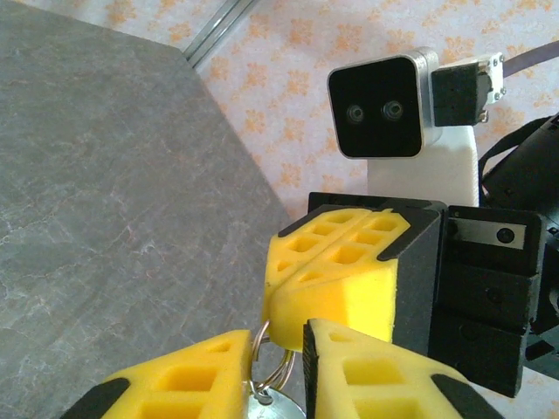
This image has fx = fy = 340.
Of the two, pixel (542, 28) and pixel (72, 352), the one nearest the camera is pixel (72, 352).
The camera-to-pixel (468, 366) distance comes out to 13 cm.
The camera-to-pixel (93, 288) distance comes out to 33 cm.
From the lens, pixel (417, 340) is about 12 cm away.
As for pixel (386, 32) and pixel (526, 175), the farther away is pixel (386, 32).
